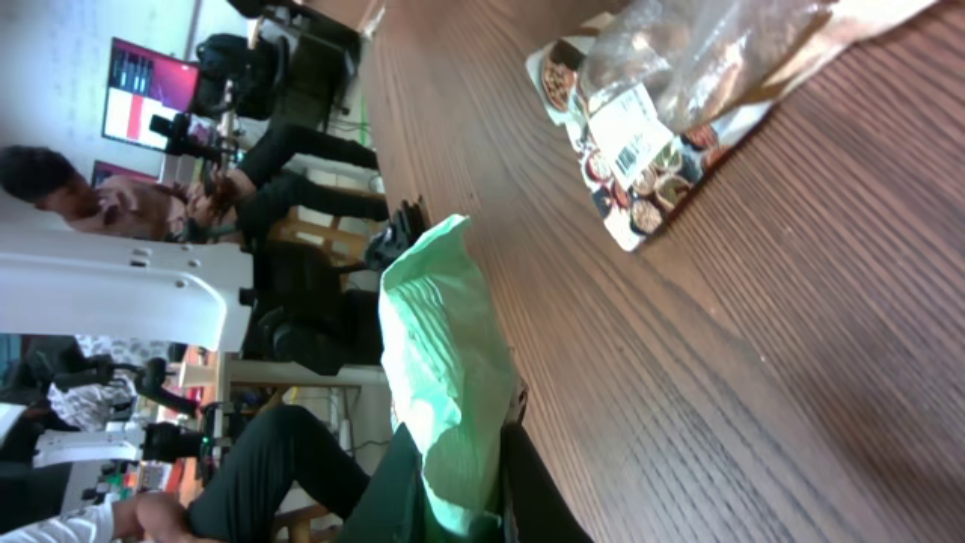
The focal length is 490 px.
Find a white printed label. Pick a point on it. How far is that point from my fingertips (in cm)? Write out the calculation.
Where the fingertips would meet: pixel (477, 449), depth ~ 9.5 cm
White printed label: pixel (631, 136), depth ~ 26.0 cm
Ahead = object depth - fingertip depth = 26.0 - 9.5 = 16.5 cm
Right of the fingertips ~ 8.2 cm
Down from the fingertips ~ -10.6 cm
Total distance = sqrt(ahead**2 + right**2 + down**2) = sqrt(16.5**2 + 8.2**2 + (-10.6)**2) = 21.3 cm
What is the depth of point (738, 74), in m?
0.22
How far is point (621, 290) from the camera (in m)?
0.29
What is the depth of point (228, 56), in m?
3.03
